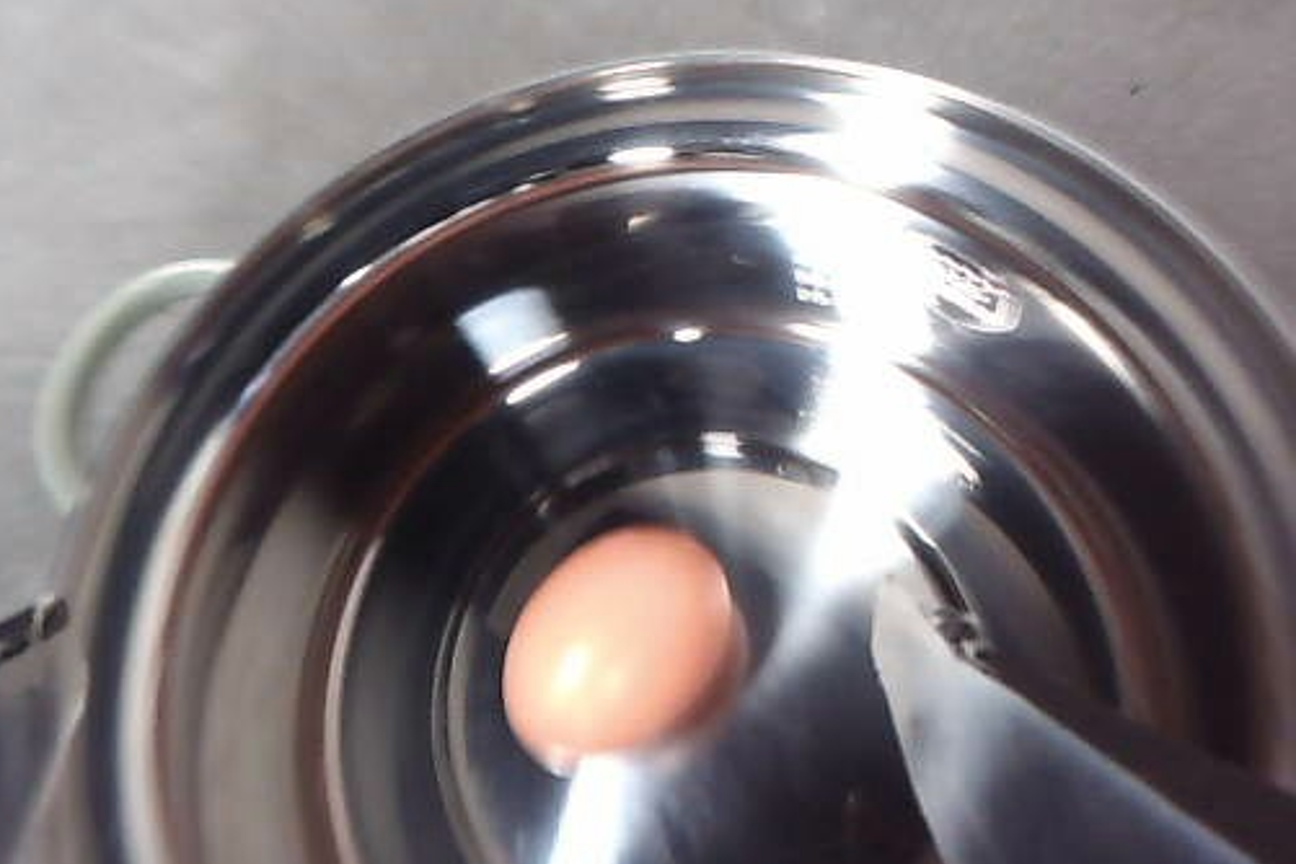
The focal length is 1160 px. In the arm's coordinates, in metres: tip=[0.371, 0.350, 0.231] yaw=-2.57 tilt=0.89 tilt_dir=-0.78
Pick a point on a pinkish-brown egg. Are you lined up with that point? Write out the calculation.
Pinkish-brown egg: pixel (622, 648)
Where the gripper would land if lowered straight down: (664, 837)
Gap right in the image ≈ -0.002 m
Gap up in the image ≈ 0.032 m
Image right, in the arm's axes = (cos(yaw), sin(yaw)) = (cos(-2.57), sin(-2.57)) = (-0.841, -0.541)
Image up, in the arm's axes = (-sin(yaw), cos(yaw)) = (0.541, -0.841)
Move = gap right × image right + gap up × image up = -0.002 × (-0.841, -0.541) + 0.032 × (0.541, -0.841) = (0.019, -0.026) m
Target = tip + move = (0.371, 0.350) + (0.019, -0.026) = (0.390, 0.324) m
Distance to move = √(0.019² + (-0.026)²) = 0.032 m
Lined up (within 0.02 m)? 0.032 ≥ 0.02, so no
